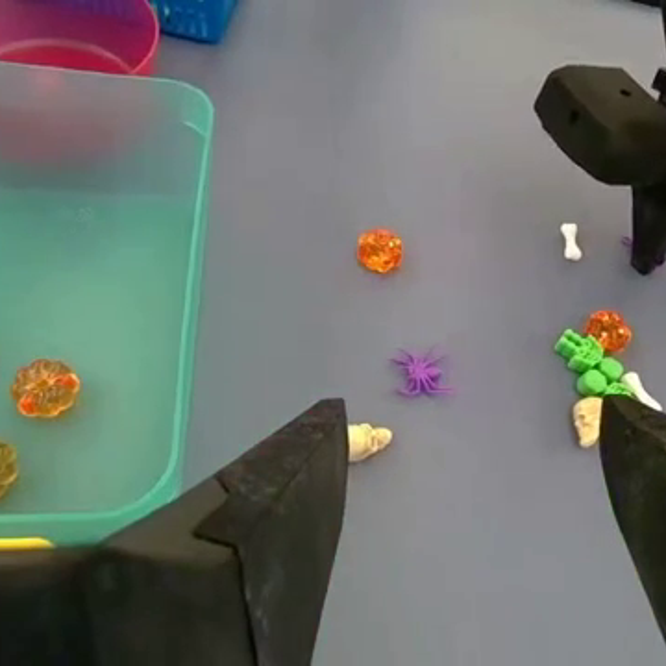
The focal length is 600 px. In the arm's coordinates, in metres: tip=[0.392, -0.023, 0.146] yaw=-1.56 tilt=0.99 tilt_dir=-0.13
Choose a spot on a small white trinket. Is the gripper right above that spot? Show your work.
Small white trinket: pixel (369, 437)
Where the gripper would land: (359, 601)
Offset right in the picture ≈ -0.001 m
Offset up in the picture ≈ 0.061 m
Picture right, in the arm's axes = (cos(yaw), sin(yaw)) = (cos(-1.56), sin(-1.56)) = (0.011, -1.000)
Picture up, in the arm's axes = (-sin(yaw), cos(yaw)) = (1.000, 0.011)
Move = offset right * picture right + offset up * picture up = -0.001 * (0.011, -1.000) + 0.061 * (1.000, 0.011) = (0.061, 0.002) m
New position = tip + move = (0.392, -0.023) + (0.061, 0.002) = (0.453, -0.021) m
Distance to move = sqrt(0.061^2 + 0.002^2) = 0.061 m
Lined up (within 0.02 m)? 0.061 >= 0.02, so no
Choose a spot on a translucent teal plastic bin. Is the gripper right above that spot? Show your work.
Translucent teal plastic bin: pixel (15, 174)
Where the gripper would land: (359, 601)
Offset right in the picture ≈ -0.178 m
Offset up in the picture ≈ 0.176 m
Picture right, in the arm's axes = (cos(yaw), sin(yaw)) = (cos(-1.56), sin(-1.56)) = (0.011, -1.000)
Picture up, in the arm's axes = (-sin(yaw), cos(yaw)) = (1.000, 0.011)
Move = offset right * picture right + offset up * picture up = -0.178 * (0.011, -1.000) + 0.176 * (1.000, 0.011) = (0.174, 0.180) m
New position = tip + move = (0.392, -0.023) + (0.174, 0.180) = (0.566, 0.157) m
Distance to move = sqrt(0.174^2 + 0.180^2) = 0.250 m
Lined up (within 0.02 m)? 0.250 >= 0.02, so no
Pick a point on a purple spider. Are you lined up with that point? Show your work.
Purple spider: pixel (422, 372)
Where the gripper would land: (359, 601)
Offset right in the picture ≈ 0.023 m
Offset up in the picture ≈ 0.100 m
Picture right, in the arm's axes = (cos(yaw), sin(yaw)) = (cos(-1.56), sin(-1.56)) = (0.011, -1.000)
Picture up, in the arm's axes = (-sin(yaw), cos(yaw)) = (1.000, 0.011)
Move = offset right * picture right + offset up * picture up = 0.023 * (0.011, -1.000) + 0.100 * (1.000, 0.011) = (0.100, -0.022) m
New position = tip + move = (0.392, -0.023) + (0.100, -0.022) = (0.492, -0.045) m
Distance to move = sqrt(0.100^2 + (-0.022)^2) = 0.102 m
Lined up (within 0.02 m)? 0.102 >= 0.02, so no
